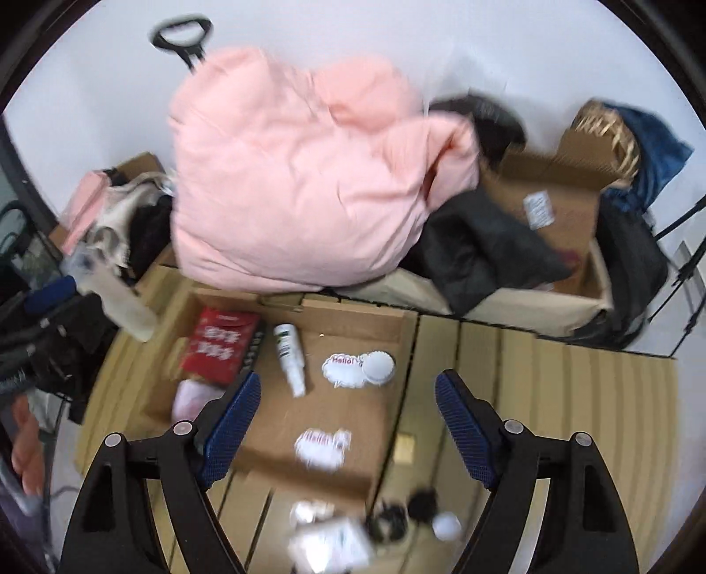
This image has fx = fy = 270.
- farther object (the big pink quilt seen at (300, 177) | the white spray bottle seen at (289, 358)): The white spray bottle.
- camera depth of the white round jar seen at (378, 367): 0.312 meters.
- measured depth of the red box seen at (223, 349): 0.336 meters.
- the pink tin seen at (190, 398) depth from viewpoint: 0.315 meters.
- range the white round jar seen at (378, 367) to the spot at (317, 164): 0.251 meters.
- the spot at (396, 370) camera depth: 0.298 meters.
